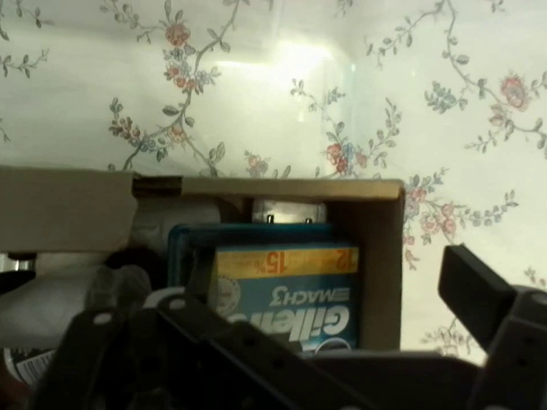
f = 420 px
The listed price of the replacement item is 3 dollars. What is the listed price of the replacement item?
3 dollars.
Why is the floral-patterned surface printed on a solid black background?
The floral pattern is not on a black background; it is on a whitish one.
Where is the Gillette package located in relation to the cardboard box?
The Gillette package is inside the open cardboard box.
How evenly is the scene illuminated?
The lighting is uneven, with a bright glare on the patterned surface and deep shadow in the lower part of the image.
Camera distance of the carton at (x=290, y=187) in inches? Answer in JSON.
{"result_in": 6.9}
